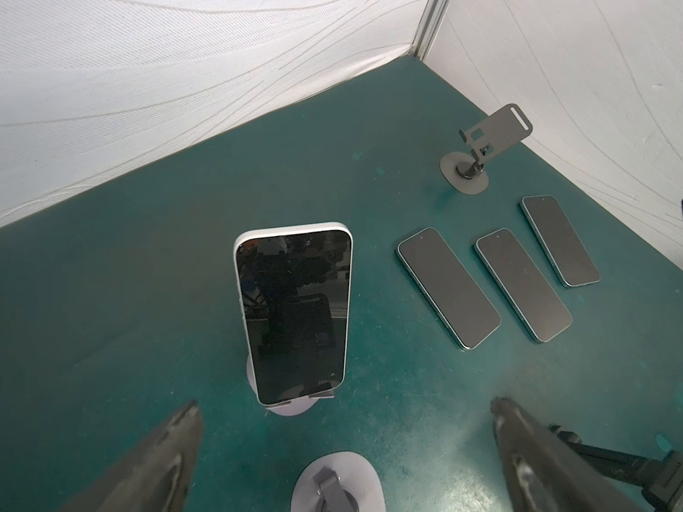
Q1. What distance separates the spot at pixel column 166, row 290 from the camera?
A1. 31.2 cm

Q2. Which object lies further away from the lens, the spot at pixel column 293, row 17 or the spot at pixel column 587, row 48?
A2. The spot at pixel column 587, row 48

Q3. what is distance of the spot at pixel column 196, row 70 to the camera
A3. 34.8 cm

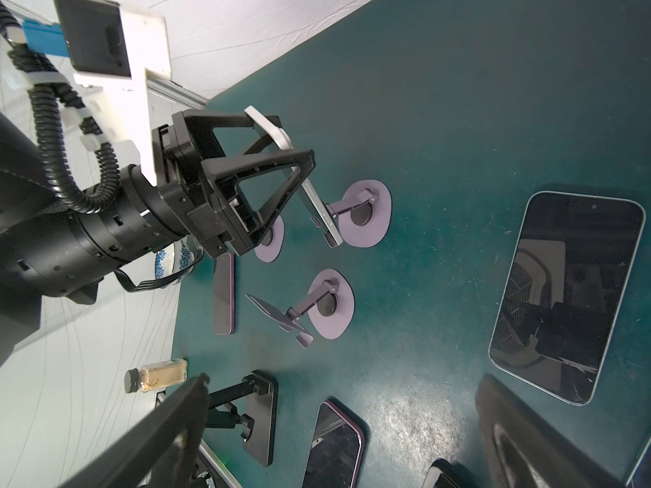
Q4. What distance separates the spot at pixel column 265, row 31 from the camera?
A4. 49.3 cm

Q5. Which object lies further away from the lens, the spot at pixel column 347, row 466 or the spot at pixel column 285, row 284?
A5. The spot at pixel column 285, row 284

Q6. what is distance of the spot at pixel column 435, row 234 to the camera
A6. 29.3 cm

